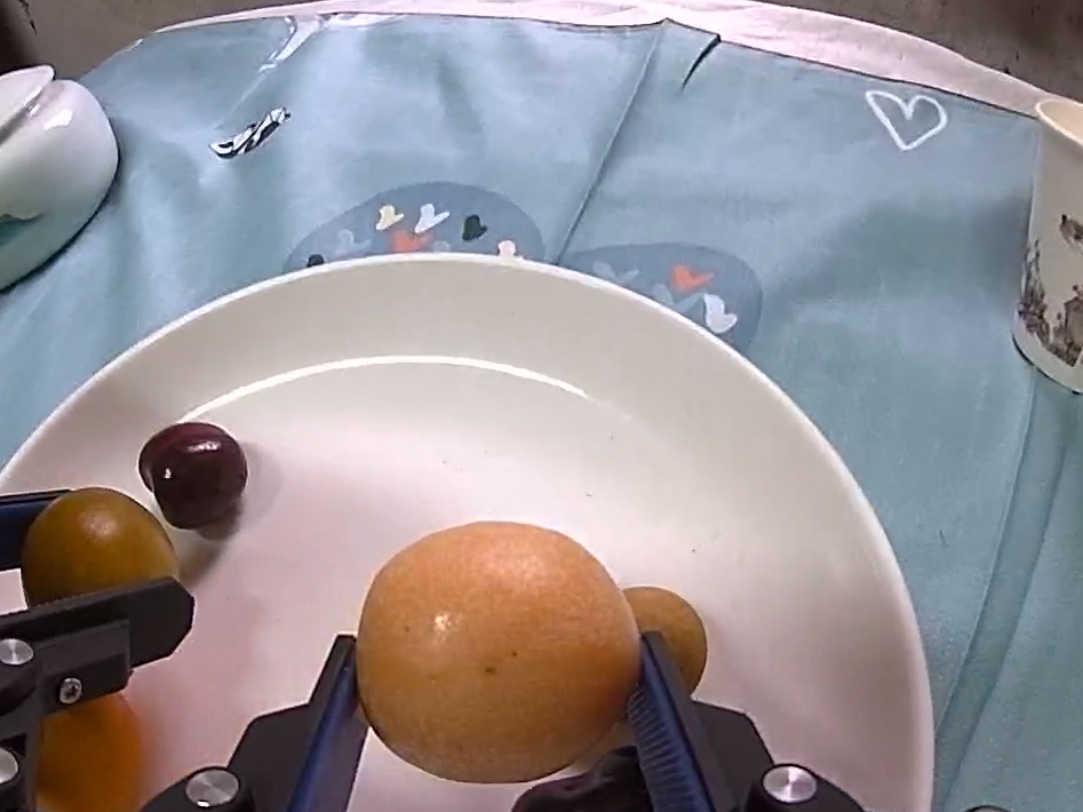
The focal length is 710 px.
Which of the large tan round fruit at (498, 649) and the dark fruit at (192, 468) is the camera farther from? dark fruit
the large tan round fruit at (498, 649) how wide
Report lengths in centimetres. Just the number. 4.3
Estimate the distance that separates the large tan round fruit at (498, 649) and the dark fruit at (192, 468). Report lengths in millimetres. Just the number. 119
